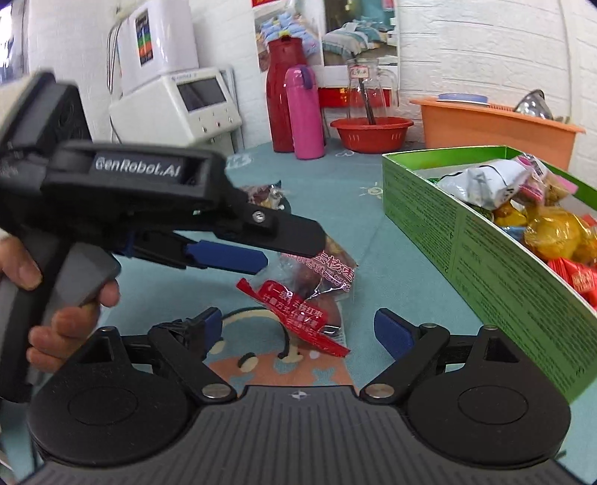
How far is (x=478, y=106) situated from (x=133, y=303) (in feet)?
1.884

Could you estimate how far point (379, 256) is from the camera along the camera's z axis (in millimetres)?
245

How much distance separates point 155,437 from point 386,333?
10.6 centimetres

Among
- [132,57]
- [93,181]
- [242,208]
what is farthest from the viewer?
[132,57]

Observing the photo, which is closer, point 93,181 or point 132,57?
point 93,181

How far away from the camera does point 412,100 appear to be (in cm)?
38.7

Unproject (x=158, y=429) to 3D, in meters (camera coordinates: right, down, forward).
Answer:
(-0.027, 0.036, 0.039)

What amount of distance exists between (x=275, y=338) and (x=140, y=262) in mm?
215

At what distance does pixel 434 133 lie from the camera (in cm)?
39.7

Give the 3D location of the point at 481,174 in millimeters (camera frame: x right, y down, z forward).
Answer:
(137, -51, 174)

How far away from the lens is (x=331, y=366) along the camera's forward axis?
0.158m

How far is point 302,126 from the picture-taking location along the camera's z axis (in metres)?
0.526

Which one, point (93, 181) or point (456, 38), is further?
point (456, 38)

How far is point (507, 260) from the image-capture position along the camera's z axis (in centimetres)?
12.7

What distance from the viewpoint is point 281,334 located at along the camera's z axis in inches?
7.32

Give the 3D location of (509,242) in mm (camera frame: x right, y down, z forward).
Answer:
(117, 0, 123)

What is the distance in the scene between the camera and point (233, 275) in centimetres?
25.2

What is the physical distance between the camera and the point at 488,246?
0.469 ft

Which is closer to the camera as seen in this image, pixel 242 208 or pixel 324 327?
pixel 242 208

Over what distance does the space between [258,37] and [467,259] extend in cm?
78.3

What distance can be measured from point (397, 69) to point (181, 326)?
0.658m

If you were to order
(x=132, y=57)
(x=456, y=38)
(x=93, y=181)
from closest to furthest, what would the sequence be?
(x=93, y=181) < (x=456, y=38) < (x=132, y=57)

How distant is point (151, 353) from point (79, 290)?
0.196ft
